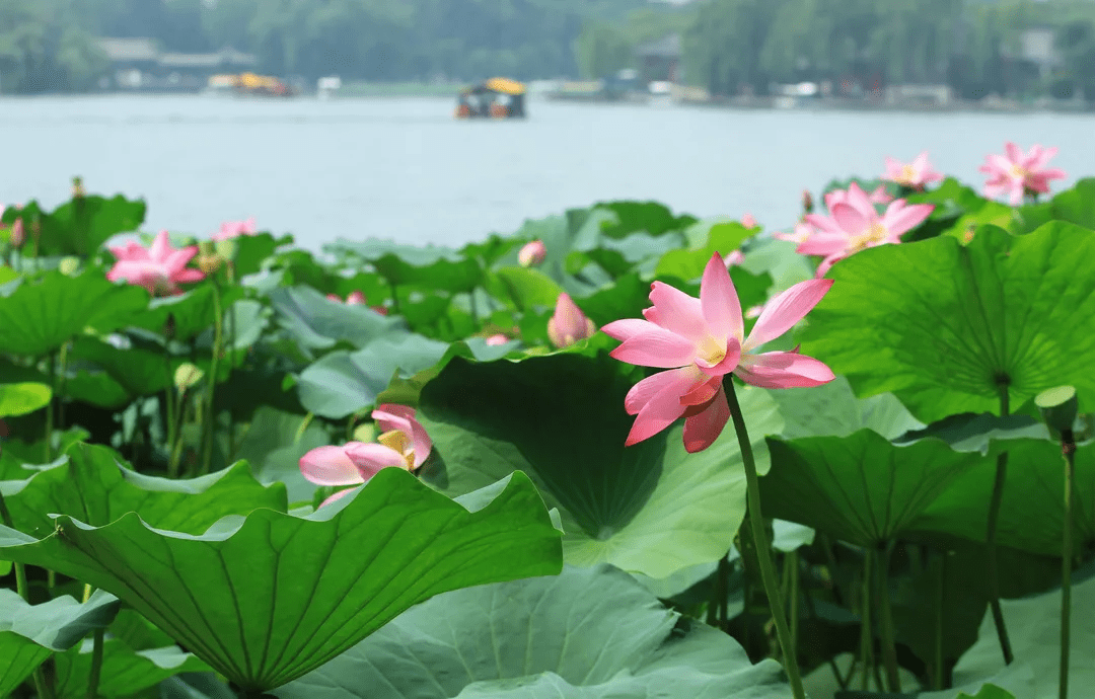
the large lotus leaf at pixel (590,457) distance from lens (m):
1.77
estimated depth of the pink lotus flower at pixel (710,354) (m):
1.62
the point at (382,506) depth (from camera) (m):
1.63
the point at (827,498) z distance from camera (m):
1.76
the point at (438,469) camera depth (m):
1.75
